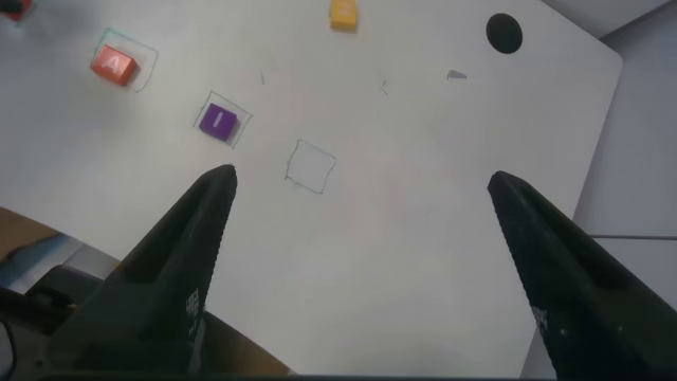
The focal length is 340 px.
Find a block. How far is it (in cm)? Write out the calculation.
Position in the image: (113, 65)
Edges: (107, 79), (121, 51)
Apparent size = sqrt((121 - 107)**2 + (79 - 51)**2) = 31 px
Actual size ~ 3.2 cm
Depth = focal length * actual size / apparent size = 340 * 3.2 / 31 = 35.1 cm
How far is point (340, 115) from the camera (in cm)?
41.4
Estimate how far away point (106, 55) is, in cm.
34.5
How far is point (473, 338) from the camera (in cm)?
42.8
